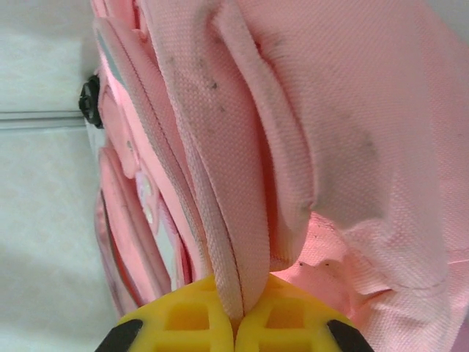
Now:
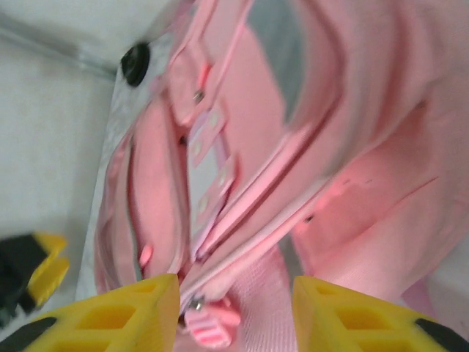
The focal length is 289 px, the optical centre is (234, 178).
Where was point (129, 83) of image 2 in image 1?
[97, 126]
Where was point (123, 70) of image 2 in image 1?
[85, 115]
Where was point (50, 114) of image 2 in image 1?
[39, 188]
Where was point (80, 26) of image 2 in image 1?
[21, 88]
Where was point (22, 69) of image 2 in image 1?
out of view
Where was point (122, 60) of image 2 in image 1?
[79, 105]
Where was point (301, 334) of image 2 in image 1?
on the gripper
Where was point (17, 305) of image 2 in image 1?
out of view
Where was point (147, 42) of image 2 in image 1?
[96, 75]
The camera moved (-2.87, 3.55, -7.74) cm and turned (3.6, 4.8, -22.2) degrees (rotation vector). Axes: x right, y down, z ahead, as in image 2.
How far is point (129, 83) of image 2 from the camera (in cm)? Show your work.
In image 1: (97, 126)
Lens distortion: small
Without the rotation = (97, 126) rotated by (-3.6, -4.8, 22.2) degrees = (97, 89)
Shift in x = 97 − 129 = -32 px
Pixels from centre = 97 − 234 = -137 px
Depth = (focal length × move right − pixels from centre × move ahead) ÷ shift = (289 × (-2.87) − (-137) × (-7.74)) ÷ (-32) = (-829.43 − 1060.38) ÷ (-32) = -1889.81 ÷ (-32) = 59.1 cm
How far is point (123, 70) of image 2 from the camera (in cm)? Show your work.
In image 1: (85, 115)
Lens distortion: small
Without the rotation = (85, 115) rotated by (-3.6, -4.8, 22.2) degrees = (90, 74)
Shift in x = 90 − 123 = -33 px
Pixels from centre = 90 − 234 = -144 px
Depth = (focal length × move right − pixels from centre × move ahead) ÷ shift = (289 × (-2.87) − (-144) × (-7.74)) ÷ (-33) = (-829.43 − 1114.56) ÷ (-33) = -1943.99 ÷ (-33) = 58.9 cm
